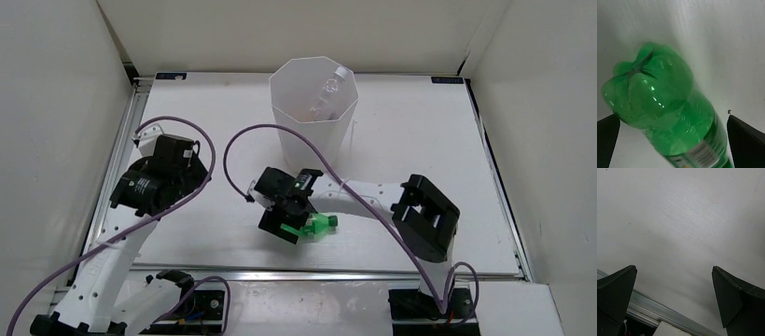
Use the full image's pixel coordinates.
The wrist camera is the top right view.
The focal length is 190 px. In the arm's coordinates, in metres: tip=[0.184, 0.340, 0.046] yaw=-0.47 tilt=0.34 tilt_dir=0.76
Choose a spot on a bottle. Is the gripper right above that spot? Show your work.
Bottle: at (670, 124)
Spot straight below the gripper: (672, 119)
Error right in the picture ~ -0.003 m
Error up in the picture ~ 0.013 m (as if seen from straight overhead; perspective puts the point's pixel below the landing spot)
Picture right, in the arm's axes = (cos(yaw), sin(yaw)) = (cos(-0.47), sin(-0.47)) = (0.892, -0.453)
Picture up, in the arm's axes = (-sin(yaw), cos(yaw)) = (0.453, 0.892)
Move = error right * picture right + error up * picture up = -0.003 * (0.892, -0.453) + 0.013 * (0.453, 0.892) = (0.003, 0.013) m
Goal = tip + move = (0.184, 0.340) + (0.003, 0.013) = (0.187, 0.353) m
Distance to move = sqrt(0.003**2 + 0.013**2) = 0.013 m
Lined up (within 0.02 m)? 0.013 < 0.02, so yes
